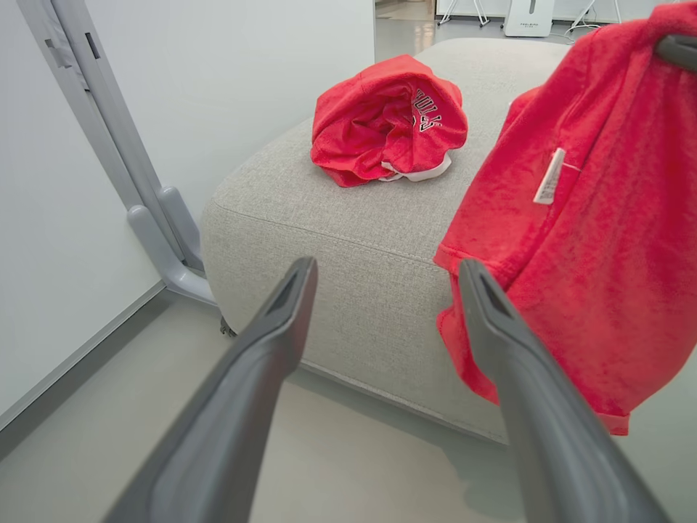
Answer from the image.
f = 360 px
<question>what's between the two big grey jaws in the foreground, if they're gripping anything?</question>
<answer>nothing, they're open and empty</answer>
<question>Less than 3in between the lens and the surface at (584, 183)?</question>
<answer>Nope</answer>
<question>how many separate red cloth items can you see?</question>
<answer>there are two red cloth items.</answer>
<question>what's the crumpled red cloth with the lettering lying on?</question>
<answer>a light grey upholstered seat</answer>
